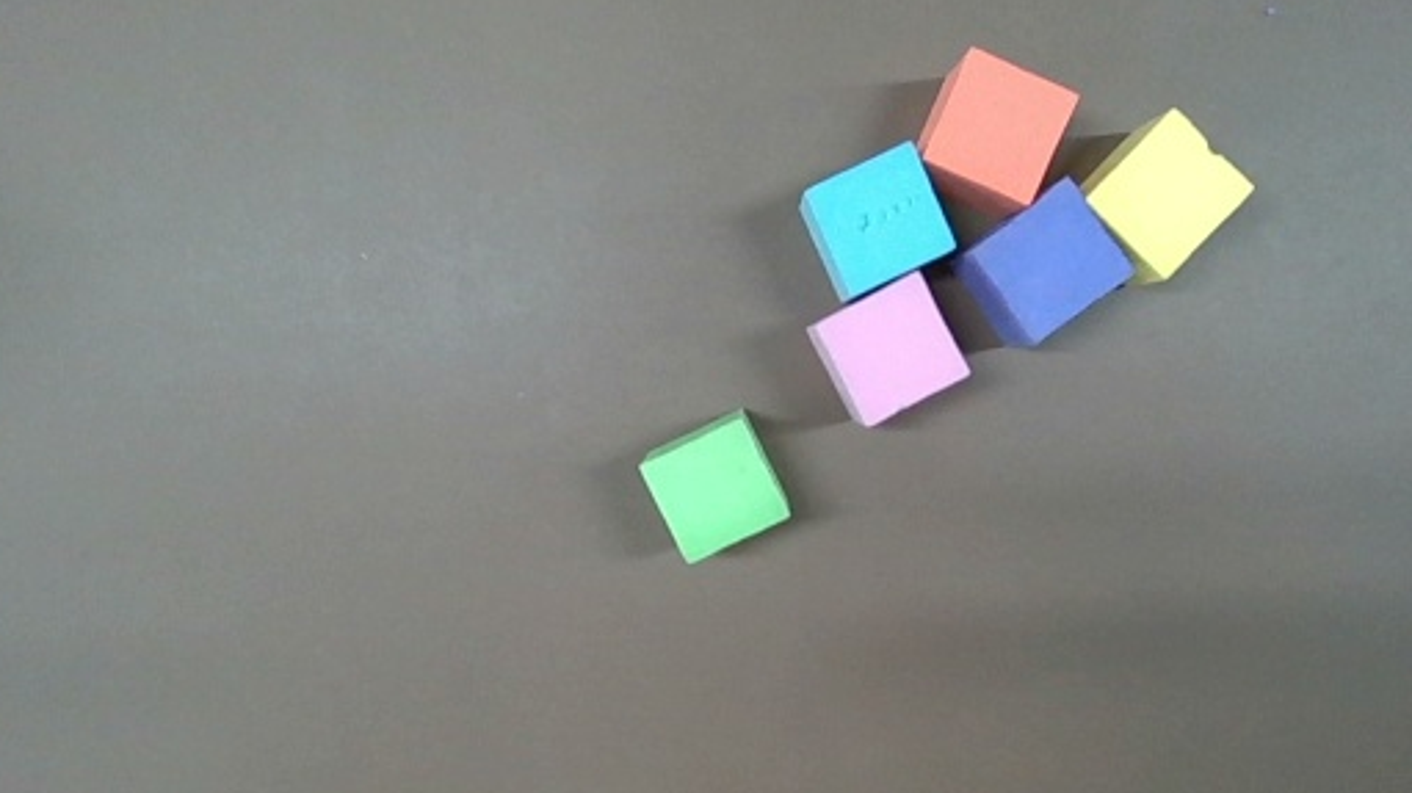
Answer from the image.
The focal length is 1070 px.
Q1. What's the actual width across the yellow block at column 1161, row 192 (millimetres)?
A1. 64 mm

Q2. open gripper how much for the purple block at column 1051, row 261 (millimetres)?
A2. 72 mm

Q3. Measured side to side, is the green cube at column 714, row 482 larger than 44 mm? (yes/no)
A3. Yes

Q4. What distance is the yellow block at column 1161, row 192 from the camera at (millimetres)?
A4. 537 mm

